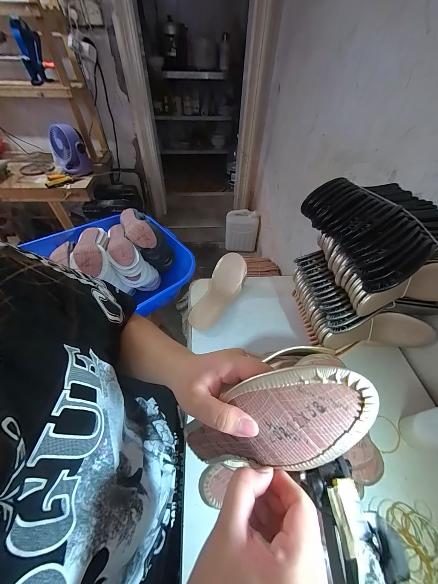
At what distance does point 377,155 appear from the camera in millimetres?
582

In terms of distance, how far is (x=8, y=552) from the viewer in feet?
0.488

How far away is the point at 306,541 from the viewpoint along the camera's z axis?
135 mm

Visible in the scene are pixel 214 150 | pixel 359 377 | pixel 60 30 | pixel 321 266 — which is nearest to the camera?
pixel 359 377

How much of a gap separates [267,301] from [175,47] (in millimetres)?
2292

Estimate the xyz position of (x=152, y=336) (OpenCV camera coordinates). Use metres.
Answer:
(-0.103, 0.068, 0.340)

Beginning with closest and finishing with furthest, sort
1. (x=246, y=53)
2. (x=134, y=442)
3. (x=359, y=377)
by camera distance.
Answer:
1. (x=359, y=377)
2. (x=134, y=442)
3. (x=246, y=53)

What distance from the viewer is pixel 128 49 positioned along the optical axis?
1.211 m

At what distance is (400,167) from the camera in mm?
531

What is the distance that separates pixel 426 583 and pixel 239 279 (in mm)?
604

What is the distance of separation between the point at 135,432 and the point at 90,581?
0.440ft

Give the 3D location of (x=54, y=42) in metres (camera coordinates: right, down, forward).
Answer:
(-0.829, -1.260, 1.112)

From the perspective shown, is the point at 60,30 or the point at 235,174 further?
the point at 235,174

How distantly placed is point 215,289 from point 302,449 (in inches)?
19.82

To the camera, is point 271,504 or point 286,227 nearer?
point 271,504

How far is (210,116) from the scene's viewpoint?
2.158 meters

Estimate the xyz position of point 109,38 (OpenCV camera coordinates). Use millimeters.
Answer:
(-560, -1295, 1124)

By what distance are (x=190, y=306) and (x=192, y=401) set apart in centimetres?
42.5

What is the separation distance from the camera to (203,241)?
6.766 ft

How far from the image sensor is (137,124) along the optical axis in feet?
4.701

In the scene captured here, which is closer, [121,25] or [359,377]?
[359,377]

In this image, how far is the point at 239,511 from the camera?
155 mm

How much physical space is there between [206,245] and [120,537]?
6.499ft
